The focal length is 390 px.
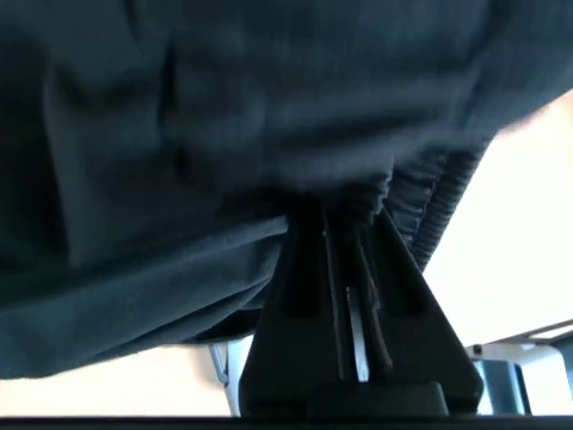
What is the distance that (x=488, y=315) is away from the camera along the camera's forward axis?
1.400 meters

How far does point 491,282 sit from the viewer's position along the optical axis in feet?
4.580

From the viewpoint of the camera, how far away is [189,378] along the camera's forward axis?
47.55 inches

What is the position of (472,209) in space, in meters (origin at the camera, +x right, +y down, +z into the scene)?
(0.673, -0.019, 1.374)

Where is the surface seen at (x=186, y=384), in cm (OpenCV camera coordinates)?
(-30.8, 52.6, 122.1)

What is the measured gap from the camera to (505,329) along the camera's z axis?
1407 mm

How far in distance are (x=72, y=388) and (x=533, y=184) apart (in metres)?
1.703

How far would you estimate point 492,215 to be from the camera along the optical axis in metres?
1.386

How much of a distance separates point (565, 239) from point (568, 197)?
160mm

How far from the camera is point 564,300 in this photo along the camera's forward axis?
1.433 m

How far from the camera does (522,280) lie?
141.0cm

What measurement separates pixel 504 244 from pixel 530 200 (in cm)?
19.6

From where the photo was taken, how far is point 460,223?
1363mm

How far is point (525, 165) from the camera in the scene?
1394mm

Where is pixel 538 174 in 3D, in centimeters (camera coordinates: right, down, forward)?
(94.6, -15.0, 140.2)
